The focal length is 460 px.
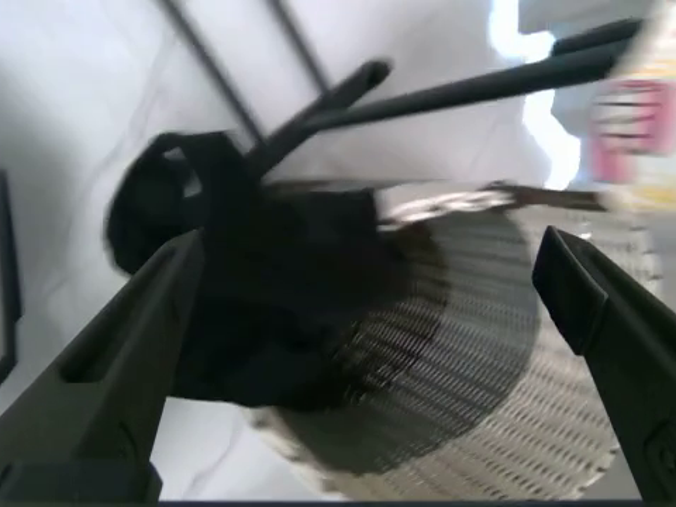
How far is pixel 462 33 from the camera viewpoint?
86.1cm

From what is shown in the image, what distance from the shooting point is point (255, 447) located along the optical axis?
751 mm

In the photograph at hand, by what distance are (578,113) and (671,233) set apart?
345 millimetres

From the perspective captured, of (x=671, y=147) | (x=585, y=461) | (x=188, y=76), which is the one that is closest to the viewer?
(x=671, y=147)

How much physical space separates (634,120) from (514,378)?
50.7cm

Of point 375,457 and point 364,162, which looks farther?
point 364,162

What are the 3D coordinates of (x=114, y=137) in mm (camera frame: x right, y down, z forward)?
(-287, -150, 583)

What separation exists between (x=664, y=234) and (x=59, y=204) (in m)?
1.18

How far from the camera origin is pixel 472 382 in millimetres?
650

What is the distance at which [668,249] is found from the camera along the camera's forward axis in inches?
41.15

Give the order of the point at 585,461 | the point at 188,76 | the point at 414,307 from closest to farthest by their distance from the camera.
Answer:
the point at 585,461 → the point at 188,76 → the point at 414,307

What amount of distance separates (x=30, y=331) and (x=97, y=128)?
0.886ft

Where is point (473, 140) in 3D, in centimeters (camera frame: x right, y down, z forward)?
(27.3, -22.9, 92.0)

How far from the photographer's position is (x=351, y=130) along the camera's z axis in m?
0.77

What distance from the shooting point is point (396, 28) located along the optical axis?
78.7 cm

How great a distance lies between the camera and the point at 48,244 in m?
0.56

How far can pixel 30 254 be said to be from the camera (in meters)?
0.55

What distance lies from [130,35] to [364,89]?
346mm

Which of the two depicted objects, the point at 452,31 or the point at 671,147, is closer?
the point at 671,147

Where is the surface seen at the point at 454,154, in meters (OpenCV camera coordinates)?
(0.228, -0.196, 0.900)

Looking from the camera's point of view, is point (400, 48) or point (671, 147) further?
point (400, 48)

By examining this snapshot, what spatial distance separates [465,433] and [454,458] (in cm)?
5.1

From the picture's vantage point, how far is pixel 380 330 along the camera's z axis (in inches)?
30.17
